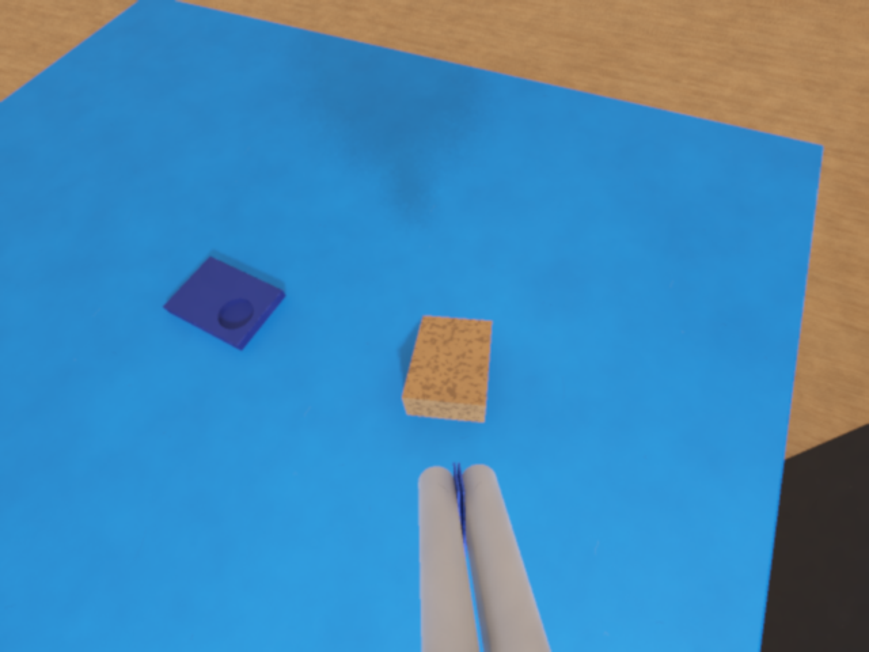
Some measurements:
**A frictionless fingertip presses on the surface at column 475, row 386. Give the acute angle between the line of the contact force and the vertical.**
around 22°

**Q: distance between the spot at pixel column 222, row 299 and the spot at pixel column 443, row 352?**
around 17.6 cm

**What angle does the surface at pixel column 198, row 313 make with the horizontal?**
around 0°

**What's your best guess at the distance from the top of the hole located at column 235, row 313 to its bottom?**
around 0.6 cm

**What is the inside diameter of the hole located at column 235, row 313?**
around 2.7 cm

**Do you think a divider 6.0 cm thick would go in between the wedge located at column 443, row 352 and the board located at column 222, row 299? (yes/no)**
yes

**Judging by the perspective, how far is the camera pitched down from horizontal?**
around 60°

